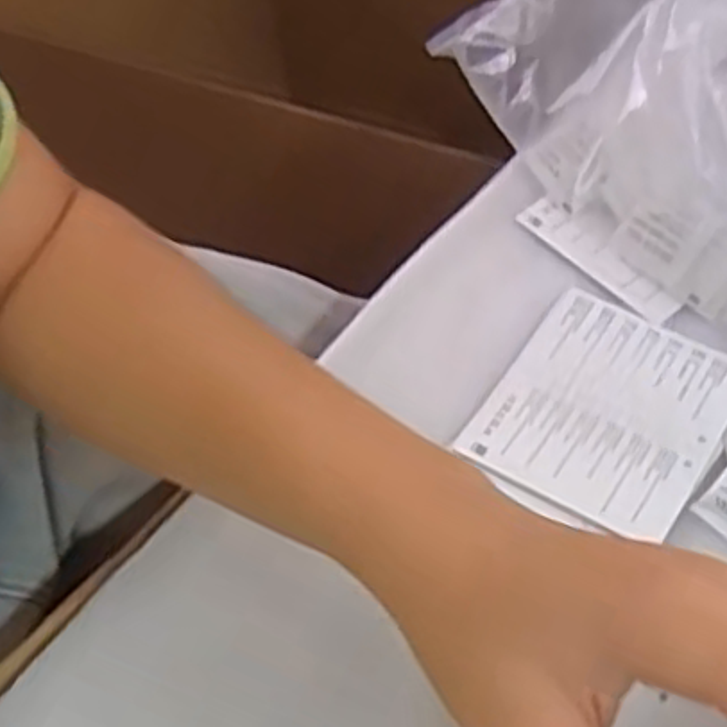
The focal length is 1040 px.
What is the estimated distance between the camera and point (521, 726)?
0.721 ft

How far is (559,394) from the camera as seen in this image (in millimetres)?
420

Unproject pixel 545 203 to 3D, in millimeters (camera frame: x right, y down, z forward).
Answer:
(87, -76, 493)

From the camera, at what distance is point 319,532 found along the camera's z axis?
0.30m

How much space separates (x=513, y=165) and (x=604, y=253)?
0.216 feet

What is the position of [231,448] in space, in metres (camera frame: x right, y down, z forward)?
(-0.038, 0.026, 0.321)

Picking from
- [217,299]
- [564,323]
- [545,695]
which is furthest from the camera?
[564,323]

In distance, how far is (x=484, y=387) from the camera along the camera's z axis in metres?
0.44

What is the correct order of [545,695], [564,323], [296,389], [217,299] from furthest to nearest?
[564,323] > [217,299] > [296,389] > [545,695]

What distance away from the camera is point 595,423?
0.41 meters

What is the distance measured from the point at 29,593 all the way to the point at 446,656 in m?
0.32

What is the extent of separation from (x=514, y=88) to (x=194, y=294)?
0.732ft

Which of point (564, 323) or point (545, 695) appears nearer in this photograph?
point (545, 695)

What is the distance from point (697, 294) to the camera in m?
0.45

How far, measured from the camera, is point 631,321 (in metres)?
0.45

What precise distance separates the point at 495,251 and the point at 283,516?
0.700 ft

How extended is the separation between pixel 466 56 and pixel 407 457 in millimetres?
300

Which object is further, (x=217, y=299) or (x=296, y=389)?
(x=217, y=299)

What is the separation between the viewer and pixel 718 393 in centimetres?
41.8

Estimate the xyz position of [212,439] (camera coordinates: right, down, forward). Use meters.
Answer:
(-0.044, 0.023, 0.325)

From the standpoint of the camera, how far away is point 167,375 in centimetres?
33.3
